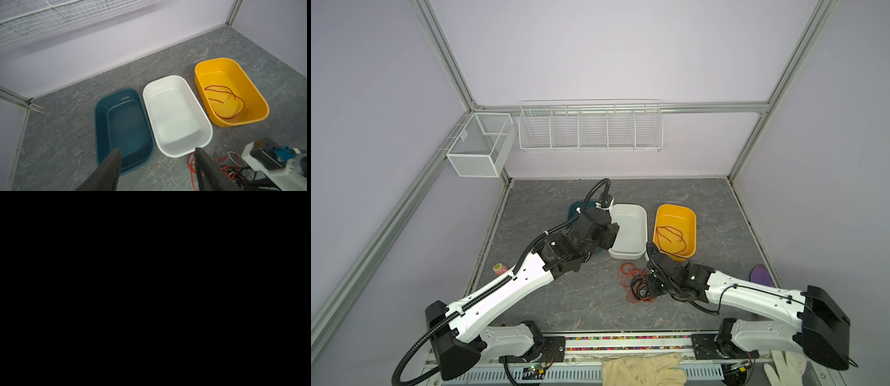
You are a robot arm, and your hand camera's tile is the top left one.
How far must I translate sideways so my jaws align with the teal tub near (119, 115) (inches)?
5.3 to the left
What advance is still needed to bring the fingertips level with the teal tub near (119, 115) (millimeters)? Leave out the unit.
278
